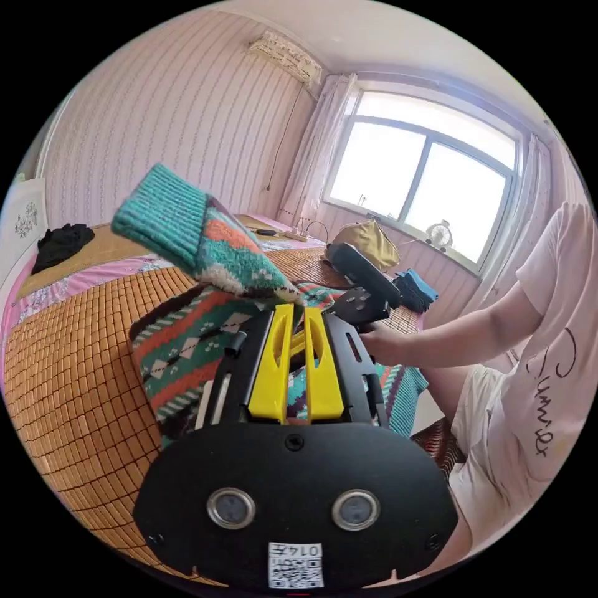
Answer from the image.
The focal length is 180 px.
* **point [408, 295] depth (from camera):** 3.1 ft
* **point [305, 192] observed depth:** 6.5 ft
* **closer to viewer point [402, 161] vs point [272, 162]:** Point [402, 161]
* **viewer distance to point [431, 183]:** 4.5 ft
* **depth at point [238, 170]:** 5.2 ft
